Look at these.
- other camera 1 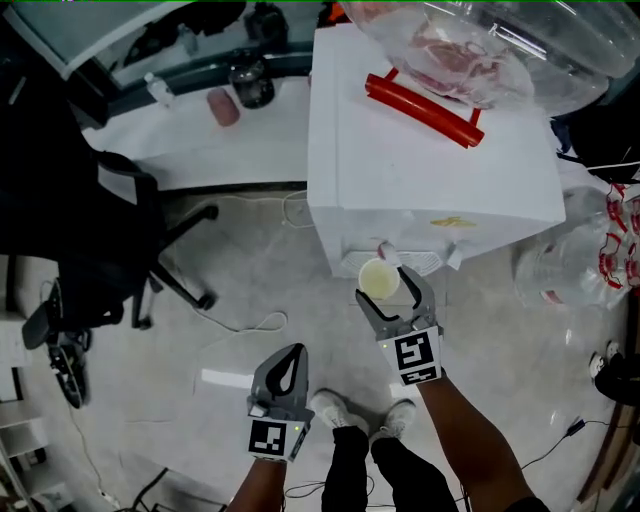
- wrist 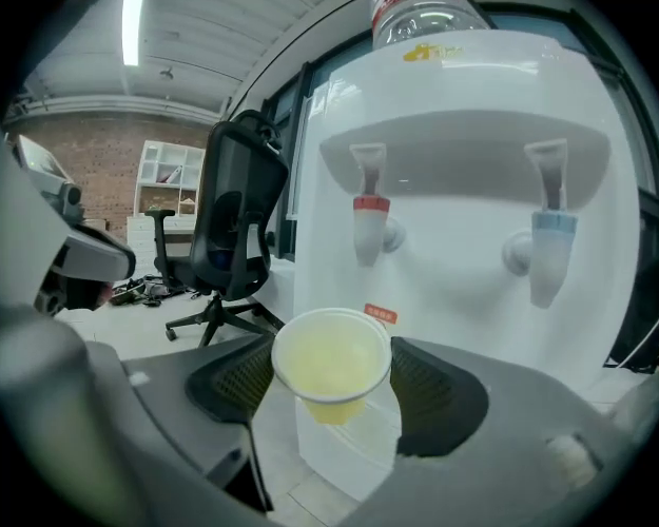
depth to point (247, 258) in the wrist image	62.6 cm
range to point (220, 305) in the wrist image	76.6 cm
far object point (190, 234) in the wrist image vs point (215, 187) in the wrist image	point (190, 234) in the wrist image
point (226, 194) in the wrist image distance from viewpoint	50.6 cm
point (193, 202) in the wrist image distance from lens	189.1 cm
